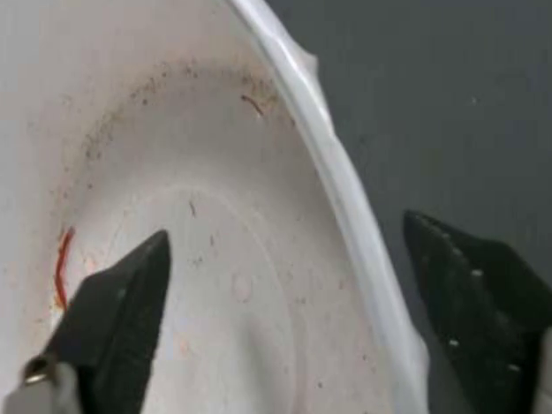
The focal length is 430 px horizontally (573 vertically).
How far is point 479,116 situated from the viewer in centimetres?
17.0

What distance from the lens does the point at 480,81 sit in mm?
170

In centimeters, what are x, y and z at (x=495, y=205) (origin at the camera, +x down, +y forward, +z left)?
(0.0, 17.1, -8.4)

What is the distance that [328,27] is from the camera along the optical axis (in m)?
0.189

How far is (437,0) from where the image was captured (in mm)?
174

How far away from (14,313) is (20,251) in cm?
2.5

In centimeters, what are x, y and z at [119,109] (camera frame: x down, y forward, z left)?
(-3.4, 20.1, 7.4)

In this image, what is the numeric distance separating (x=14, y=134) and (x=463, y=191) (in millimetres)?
207

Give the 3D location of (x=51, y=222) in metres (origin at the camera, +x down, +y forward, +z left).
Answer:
(0.006, 0.216, 0.116)

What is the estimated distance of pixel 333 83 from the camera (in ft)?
0.622

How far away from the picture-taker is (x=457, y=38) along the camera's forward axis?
17.2cm

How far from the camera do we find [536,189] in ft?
0.542

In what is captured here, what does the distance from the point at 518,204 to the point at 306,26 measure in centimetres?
10.1

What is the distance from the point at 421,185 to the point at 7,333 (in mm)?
210

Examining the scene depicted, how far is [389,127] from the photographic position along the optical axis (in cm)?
18.4

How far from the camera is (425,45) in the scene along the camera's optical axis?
0.178 m

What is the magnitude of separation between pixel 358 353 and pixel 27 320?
16.8 centimetres

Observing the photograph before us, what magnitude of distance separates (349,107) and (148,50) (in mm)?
89
